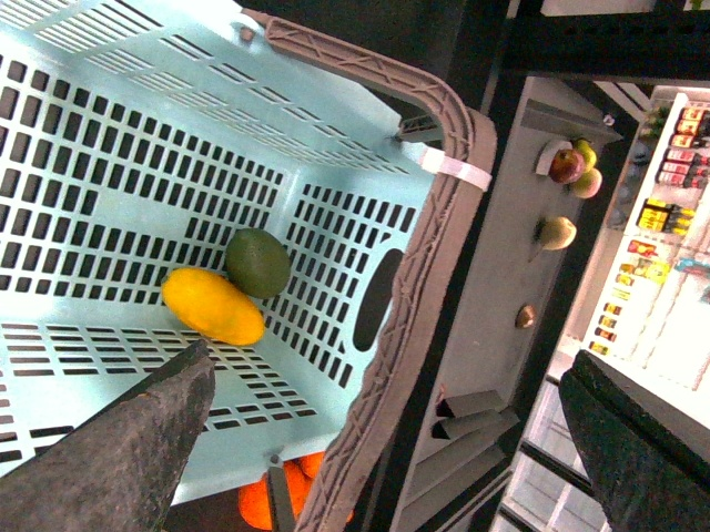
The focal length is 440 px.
Q1. With x increasing toward the image's left edge, which of the mango or the brown handle has the smaller x?
A1. The brown handle

Q2. One statement says the basket at (111, 133) is right of the image centre; another says it is left. Which should be rejected, the second or the first?
A2. The first

Q3. From the camera's view, the space between the mango and the brown handle lies on which side of the brown handle, right or left?
A3. Left

